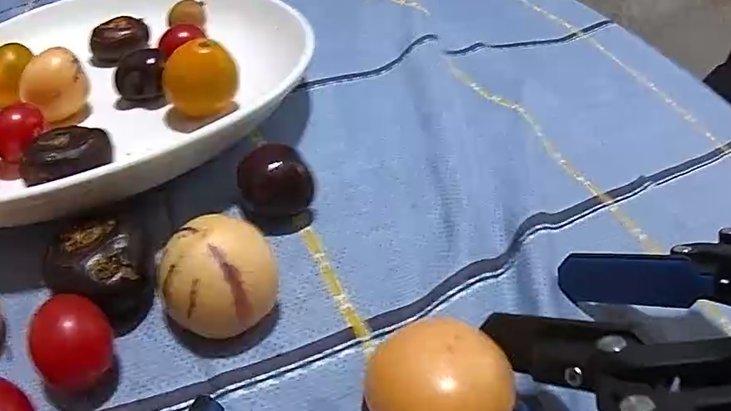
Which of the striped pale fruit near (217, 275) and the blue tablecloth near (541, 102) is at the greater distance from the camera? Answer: The blue tablecloth.
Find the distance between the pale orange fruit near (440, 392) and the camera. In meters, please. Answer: 0.126 meters.
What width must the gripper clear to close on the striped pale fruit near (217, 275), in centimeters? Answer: 3.8 centimeters.
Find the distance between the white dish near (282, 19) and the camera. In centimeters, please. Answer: 27.5 centimeters.
